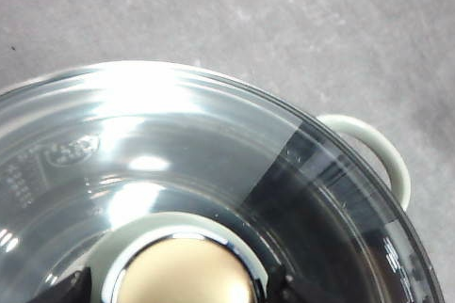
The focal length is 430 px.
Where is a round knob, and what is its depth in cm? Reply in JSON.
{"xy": [186, 300], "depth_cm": 11.6}
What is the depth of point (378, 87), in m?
0.409
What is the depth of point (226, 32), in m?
0.407
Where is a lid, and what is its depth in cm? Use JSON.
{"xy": [81, 152], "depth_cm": 21.4}
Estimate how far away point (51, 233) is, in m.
0.223
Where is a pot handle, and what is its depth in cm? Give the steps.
Location: (349, 126)
Edges: (339, 115), (410, 190)
Size in the image = √((410 - 339)² + (190 - 115)²) = 103 px
True size ≈ 5.4 cm
Depth = focal length · true size / size in the image = 430 · 5.4 / 103 = 22.5 cm
